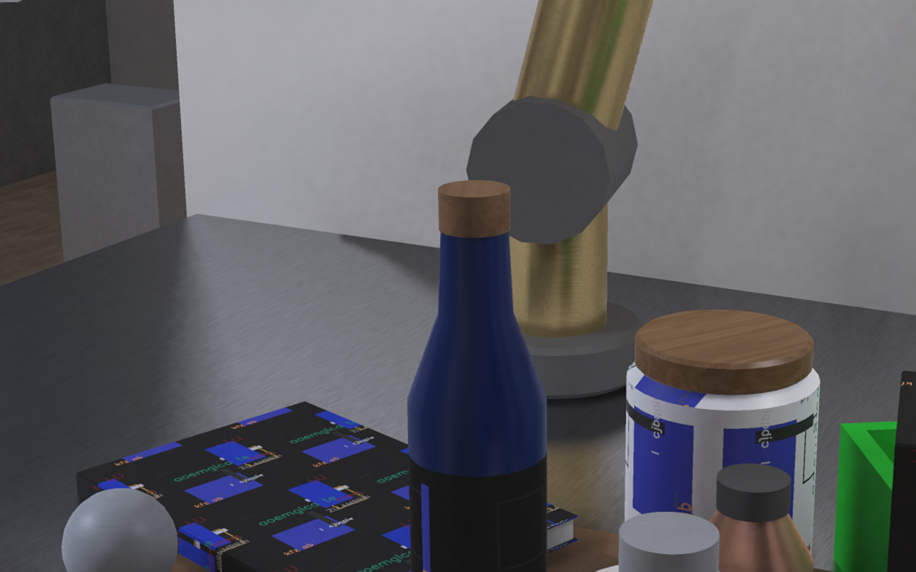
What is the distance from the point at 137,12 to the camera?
4805 mm

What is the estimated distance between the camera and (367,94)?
148.4 cm

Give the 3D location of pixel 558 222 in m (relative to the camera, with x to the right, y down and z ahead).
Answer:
(0.064, -0.040, 1.109)

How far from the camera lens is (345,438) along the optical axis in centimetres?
103.8

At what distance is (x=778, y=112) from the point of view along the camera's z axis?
130.6 centimetres

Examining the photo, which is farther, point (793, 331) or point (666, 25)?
point (666, 25)

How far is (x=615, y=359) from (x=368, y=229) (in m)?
0.43

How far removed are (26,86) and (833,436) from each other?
12.635ft

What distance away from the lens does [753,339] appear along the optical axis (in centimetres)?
80.0

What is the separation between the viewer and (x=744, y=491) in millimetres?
702

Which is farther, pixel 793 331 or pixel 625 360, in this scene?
pixel 625 360

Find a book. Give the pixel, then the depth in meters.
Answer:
[285,495], 0.960 meters

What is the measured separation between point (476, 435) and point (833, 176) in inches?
25.67

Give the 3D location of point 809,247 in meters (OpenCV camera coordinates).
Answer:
(0.265, -0.029, 1.322)

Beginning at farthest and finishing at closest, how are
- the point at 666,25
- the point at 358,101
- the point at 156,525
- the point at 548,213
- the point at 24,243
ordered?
the point at 24,243, the point at 358,101, the point at 666,25, the point at 548,213, the point at 156,525

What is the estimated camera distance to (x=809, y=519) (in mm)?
811

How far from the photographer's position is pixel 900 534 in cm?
54.0

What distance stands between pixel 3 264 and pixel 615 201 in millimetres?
2734

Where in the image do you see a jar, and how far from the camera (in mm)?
(719, 410), 771 mm
